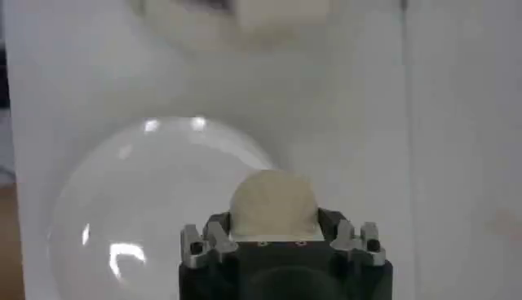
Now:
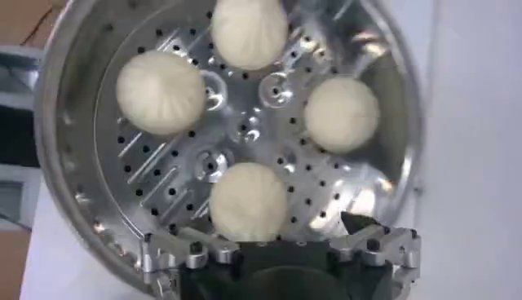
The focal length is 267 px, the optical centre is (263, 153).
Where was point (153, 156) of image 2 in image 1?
out of view
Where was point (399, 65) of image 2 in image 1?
out of view
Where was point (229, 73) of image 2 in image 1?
out of view
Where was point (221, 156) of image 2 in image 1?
out of view
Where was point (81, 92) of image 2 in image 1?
out of view
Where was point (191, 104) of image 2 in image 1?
out of view
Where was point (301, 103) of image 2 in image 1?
out of view
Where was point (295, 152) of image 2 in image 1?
out of view
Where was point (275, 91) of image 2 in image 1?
out of view
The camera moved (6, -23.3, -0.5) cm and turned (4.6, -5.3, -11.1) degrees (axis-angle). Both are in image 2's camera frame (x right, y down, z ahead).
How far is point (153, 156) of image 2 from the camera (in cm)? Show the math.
In image 1: out of view, so can't triangulate
Estimated depth ≈ 25.9 cm
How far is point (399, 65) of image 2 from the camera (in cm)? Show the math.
In image 1: out of view, so can't triangulate
Estimated depth ≈ 23.1 cm
